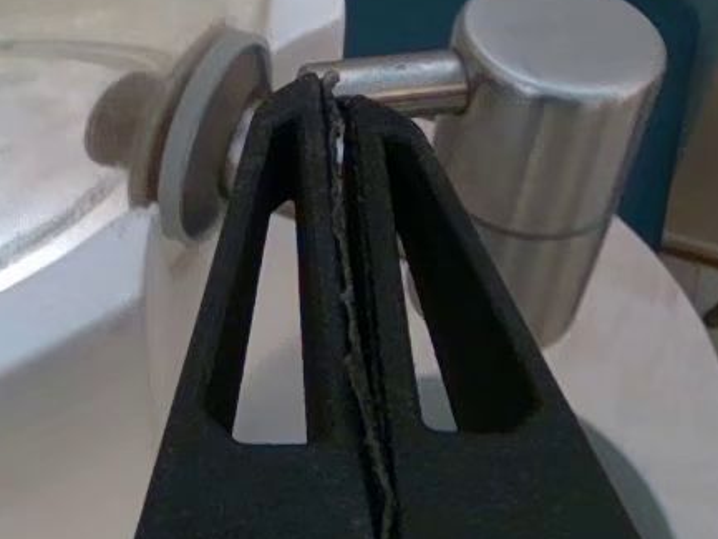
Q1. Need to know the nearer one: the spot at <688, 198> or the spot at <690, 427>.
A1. spot at <690, 427>

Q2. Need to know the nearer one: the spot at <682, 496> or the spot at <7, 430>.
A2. spot at <7, 430>

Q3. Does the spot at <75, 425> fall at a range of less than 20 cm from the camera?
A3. yes

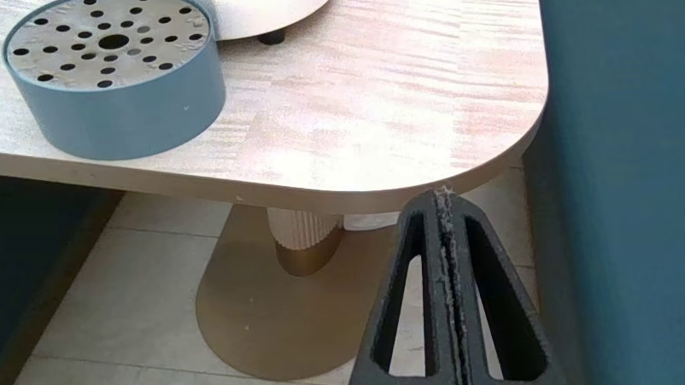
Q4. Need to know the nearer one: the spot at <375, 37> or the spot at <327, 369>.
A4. spot at <375, 37>

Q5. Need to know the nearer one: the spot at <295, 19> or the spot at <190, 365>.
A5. spot at <295, 19>

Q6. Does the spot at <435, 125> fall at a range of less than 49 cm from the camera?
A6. yes

